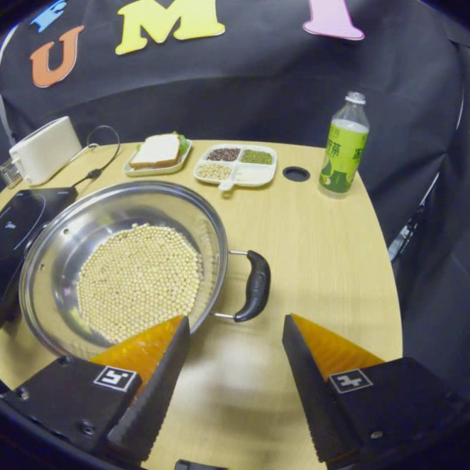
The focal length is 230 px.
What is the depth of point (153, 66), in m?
0.482
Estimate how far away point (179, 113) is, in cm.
61.3
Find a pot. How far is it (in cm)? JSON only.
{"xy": [154, 202], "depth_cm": 31.0}
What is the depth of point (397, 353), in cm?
19.0
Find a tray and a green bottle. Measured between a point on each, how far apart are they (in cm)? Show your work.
Tray: at (252, 174), depth ~ 42.9 cm
Green bottle: at (346, 140), depth ~ 29.3 cm
Gap in the image plane ~ 14.1 cm
Depth gap = 42.9 - 29.3 = 13.6 cm
Straight-line distance = sqrt(gap in the image plane**2 + depth gap**2) = sqrt(14.1**2 + 13.6**2) = 19.6 cm
